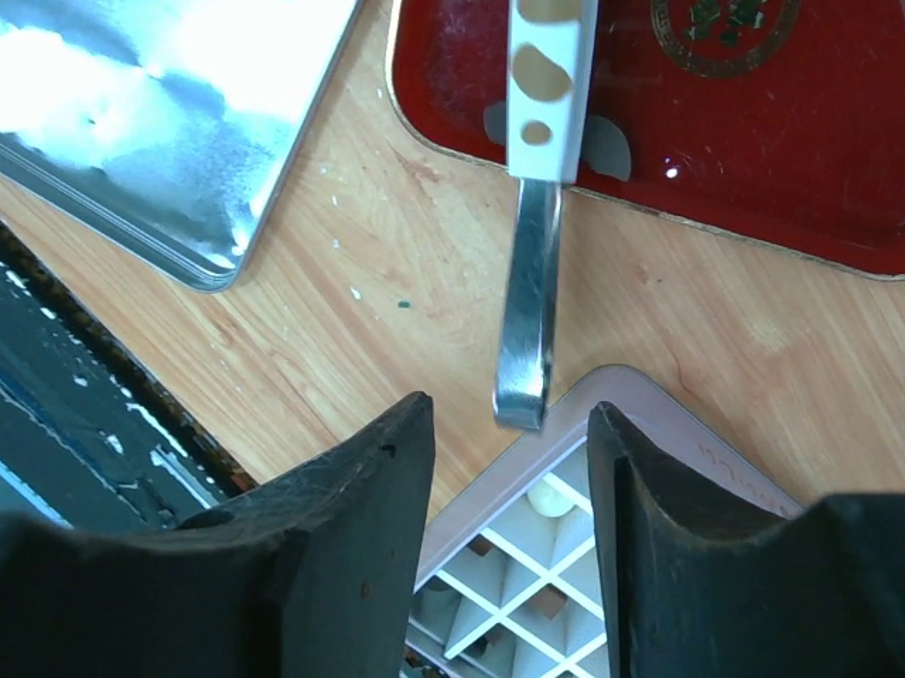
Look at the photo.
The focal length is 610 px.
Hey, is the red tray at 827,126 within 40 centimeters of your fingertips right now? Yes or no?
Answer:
Yes
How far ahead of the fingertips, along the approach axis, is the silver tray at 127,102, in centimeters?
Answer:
17.8
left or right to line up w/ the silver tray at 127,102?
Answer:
left
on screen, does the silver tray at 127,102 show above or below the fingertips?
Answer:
Above
